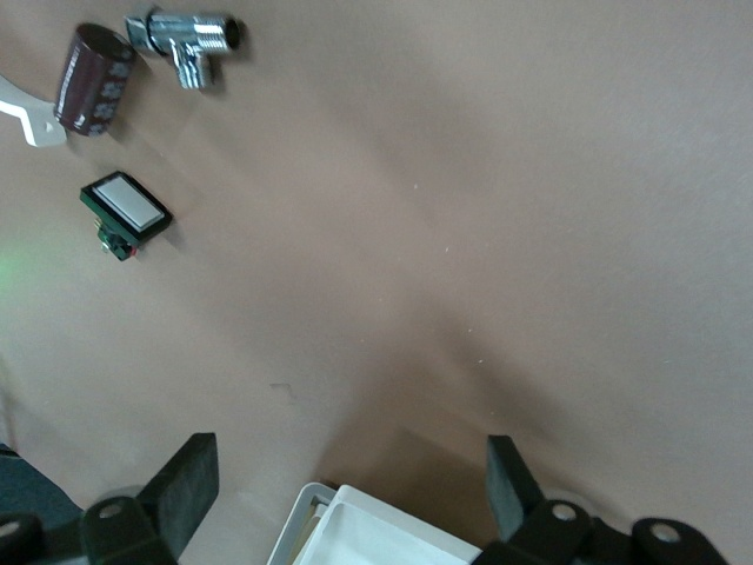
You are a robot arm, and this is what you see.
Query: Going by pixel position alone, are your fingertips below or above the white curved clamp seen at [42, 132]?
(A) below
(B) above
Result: A
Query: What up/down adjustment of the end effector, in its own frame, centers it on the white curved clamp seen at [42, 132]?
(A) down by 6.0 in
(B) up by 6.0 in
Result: B
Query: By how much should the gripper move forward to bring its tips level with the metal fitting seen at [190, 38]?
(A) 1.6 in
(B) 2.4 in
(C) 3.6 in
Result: C
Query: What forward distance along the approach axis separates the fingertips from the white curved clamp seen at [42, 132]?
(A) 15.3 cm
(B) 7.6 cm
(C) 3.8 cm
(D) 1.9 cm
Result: A
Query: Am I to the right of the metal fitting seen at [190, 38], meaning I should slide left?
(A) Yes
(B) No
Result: A
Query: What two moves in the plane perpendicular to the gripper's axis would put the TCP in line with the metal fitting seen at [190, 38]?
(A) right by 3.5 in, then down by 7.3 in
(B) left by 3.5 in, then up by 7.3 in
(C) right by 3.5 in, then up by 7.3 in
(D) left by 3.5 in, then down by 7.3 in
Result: B
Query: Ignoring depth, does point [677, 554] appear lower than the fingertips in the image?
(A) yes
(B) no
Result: A
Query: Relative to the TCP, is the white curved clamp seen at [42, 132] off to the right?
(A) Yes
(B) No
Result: B
